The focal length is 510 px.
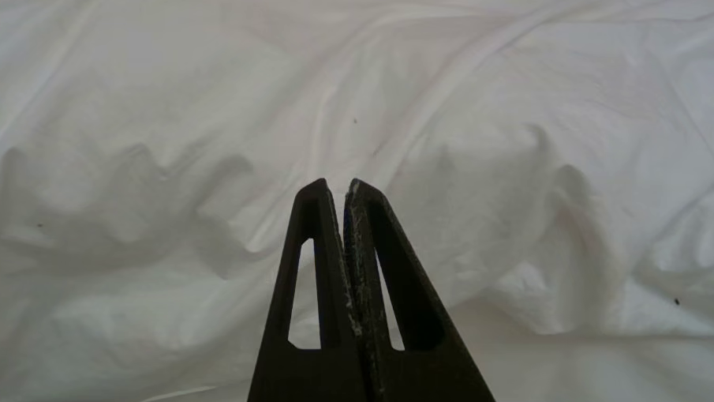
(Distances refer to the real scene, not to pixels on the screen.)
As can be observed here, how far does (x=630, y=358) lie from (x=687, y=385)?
0.047 m

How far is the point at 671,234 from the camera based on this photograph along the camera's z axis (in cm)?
30.4

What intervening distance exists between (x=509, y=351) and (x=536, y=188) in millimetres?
138

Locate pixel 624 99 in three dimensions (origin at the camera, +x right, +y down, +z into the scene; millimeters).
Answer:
(153, -58, 310)

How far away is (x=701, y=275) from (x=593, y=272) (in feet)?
0.198

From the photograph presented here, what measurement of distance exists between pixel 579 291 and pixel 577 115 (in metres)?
0.107

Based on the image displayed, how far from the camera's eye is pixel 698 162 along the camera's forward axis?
0.307 meters

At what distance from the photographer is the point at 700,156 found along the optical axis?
0.309 metres

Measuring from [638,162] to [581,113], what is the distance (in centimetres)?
4.2

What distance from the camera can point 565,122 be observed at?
0.950ft

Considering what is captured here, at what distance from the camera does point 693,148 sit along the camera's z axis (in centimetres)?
30.9

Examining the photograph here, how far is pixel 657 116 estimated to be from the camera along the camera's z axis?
0.311 m

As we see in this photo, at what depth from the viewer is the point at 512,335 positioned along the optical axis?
0.360 meters

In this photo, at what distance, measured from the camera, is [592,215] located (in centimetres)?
29.0

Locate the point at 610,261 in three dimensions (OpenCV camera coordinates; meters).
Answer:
(0.142, 0.035, 0.300)

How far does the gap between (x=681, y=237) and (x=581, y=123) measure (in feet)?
0.287

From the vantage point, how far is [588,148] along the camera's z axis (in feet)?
0.945

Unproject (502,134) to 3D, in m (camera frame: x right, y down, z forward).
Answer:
(0.076, -0.035, 0.281)
